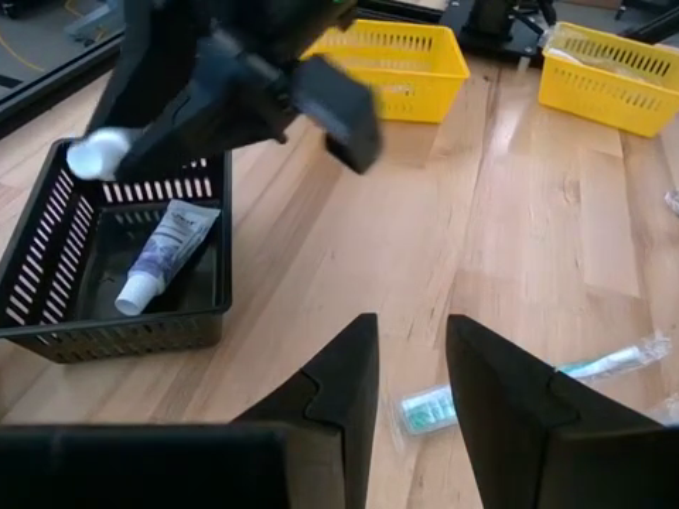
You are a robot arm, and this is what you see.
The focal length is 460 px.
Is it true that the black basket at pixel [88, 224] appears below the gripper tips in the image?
No.
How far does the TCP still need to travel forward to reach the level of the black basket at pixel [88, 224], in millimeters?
The black basket at pixel [88, 224] is 202 mm ahead.
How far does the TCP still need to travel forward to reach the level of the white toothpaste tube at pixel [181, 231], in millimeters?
The white toothpaste tube at pixel [181, 231] is 194 mm ahead.
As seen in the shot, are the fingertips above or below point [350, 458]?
In the shot, the fingertips are above point [350, 458].
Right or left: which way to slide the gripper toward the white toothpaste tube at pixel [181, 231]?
From what I can see, left.
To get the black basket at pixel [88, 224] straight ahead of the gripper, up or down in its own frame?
In the tool frame, pointing straight at the black basket at pixel [88, 224] requires the gripper to move down.
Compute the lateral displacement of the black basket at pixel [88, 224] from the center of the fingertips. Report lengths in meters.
0.204 m to the left, roughly.
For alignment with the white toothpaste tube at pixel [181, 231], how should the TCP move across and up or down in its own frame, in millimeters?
Aligning the claw with the white toothpaste tube at pixel [181, 231] in the gripper's own frame takes 137 mm to the left and 31 mm down.
